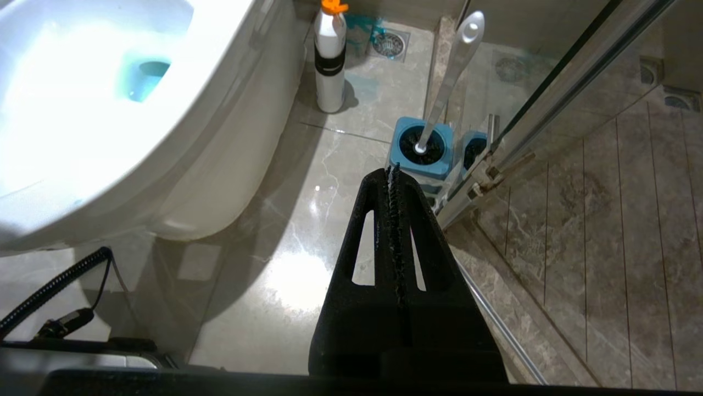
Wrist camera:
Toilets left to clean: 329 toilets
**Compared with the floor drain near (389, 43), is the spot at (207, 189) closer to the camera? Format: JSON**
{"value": true}

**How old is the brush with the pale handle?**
I can't tell its age from a photo.

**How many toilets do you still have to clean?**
329 toilets.

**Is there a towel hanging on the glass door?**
No, there isn't.

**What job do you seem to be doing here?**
Cleaning a bathroom, probably the toilet.

